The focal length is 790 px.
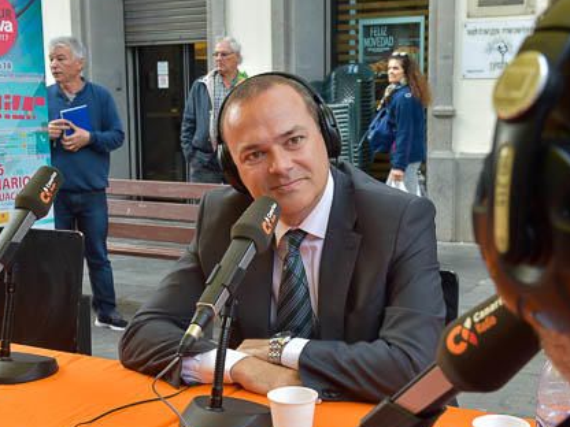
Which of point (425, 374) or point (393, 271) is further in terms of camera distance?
point (393, 271)

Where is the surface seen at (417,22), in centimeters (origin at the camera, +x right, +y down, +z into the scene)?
(145, -210, 874)

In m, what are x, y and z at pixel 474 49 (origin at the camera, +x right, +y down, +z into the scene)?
(1.80, -1.55, 7.54)

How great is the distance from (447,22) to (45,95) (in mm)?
3968

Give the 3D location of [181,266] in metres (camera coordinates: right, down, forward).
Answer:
(-0.32, 0.17, 2.49)

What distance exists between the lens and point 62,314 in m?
3.12

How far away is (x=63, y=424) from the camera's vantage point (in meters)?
1.82

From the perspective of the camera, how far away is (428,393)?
0.96m

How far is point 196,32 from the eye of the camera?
9830 mm

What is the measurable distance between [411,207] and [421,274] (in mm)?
208

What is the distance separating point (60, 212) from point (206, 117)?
181 centimetres

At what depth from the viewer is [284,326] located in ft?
7.49

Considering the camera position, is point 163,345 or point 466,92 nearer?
point 163,345

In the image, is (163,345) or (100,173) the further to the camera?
(100,173)

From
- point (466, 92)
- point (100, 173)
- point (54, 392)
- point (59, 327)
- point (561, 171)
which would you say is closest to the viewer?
point (561, 171)

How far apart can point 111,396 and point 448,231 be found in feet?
20.3

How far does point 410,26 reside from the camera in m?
8.79

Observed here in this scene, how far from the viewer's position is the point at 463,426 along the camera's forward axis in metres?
1.75

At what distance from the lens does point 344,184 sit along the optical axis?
7.79 feet

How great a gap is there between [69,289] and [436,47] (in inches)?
217

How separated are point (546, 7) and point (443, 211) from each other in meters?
7.34

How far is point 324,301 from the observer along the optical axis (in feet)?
7.29

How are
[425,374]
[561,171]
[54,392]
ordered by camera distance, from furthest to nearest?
[54,392] → [425,374] → [561,171]
